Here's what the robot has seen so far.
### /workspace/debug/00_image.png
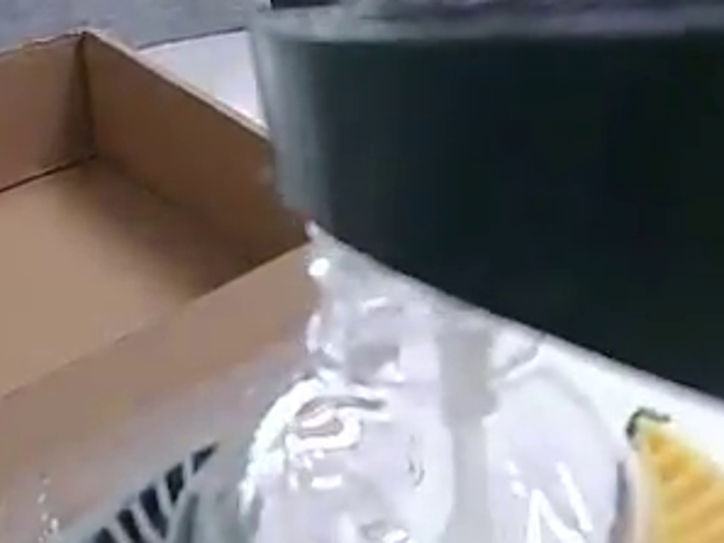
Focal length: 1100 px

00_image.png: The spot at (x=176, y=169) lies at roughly 393 mm from the camera.
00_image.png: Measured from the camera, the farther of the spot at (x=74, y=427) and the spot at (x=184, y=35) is the spot at (x=184, y=35).
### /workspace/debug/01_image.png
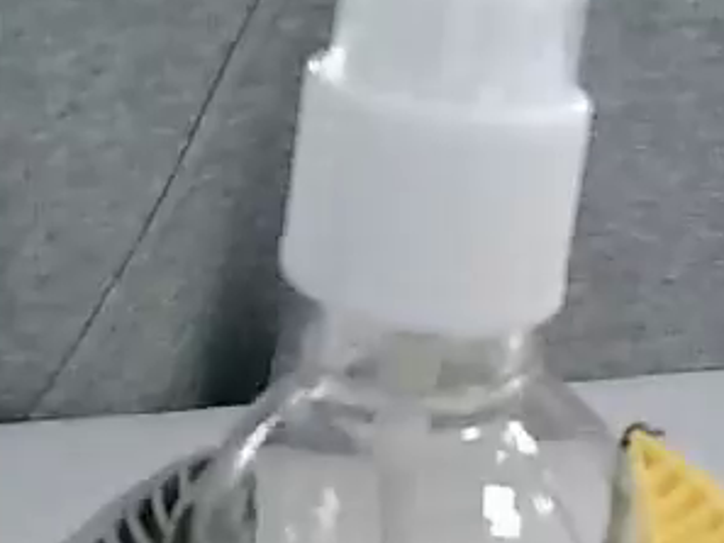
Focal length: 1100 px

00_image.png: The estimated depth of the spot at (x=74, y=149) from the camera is 423 mm.
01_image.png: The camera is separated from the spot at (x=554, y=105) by 85 mm.
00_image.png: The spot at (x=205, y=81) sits 466 mm from the camera.
